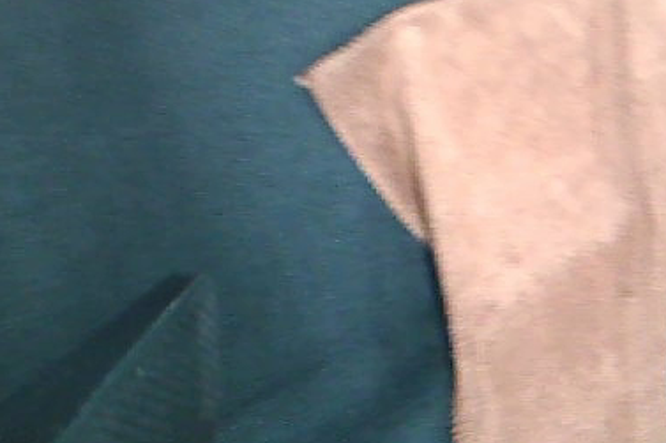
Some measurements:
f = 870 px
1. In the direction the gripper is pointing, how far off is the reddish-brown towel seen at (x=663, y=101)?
31.5 centimeters
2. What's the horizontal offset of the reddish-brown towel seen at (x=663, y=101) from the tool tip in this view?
right 11.6 centimeters
